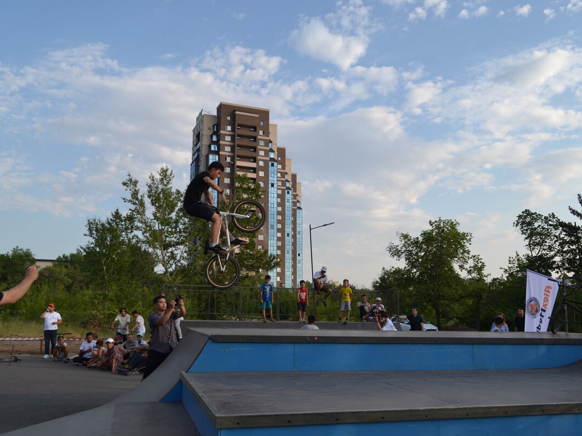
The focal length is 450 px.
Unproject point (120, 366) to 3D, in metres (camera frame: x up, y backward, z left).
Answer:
(-4.26, -12.74, 4.89)

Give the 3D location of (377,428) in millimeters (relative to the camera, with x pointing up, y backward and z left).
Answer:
(-1536, -3286, -630)

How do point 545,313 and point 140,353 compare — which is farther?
point 140,353

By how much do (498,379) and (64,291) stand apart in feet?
120

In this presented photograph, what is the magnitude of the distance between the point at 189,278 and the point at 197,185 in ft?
77.3

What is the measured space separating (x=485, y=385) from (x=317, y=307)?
13.7 m

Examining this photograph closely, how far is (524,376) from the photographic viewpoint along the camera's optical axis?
5503 millimetres

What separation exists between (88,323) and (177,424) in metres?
27.5

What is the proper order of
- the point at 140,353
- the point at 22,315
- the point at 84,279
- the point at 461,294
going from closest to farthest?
the point at 140,353, the point at 22,315, the point at 461,294, the point at 84,279

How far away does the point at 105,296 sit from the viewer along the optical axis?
28.7 meters

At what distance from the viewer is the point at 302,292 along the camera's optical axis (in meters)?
16.0

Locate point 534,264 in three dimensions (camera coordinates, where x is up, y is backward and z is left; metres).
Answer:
(-5.15, -50.66, -27.07)

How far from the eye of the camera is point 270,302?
1619 centimetres

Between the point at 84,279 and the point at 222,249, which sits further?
the point at 84,279

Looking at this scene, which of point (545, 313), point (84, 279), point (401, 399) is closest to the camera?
point (401, 399)

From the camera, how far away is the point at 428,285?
49.1m

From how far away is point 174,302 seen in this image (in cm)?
703

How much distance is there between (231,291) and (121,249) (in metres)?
15.8

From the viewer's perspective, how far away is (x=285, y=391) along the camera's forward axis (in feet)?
13.3

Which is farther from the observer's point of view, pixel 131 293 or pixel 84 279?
pixel 84 279

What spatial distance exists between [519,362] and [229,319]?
1186cm

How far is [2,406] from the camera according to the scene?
291 inches

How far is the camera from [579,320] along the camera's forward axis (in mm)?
10172
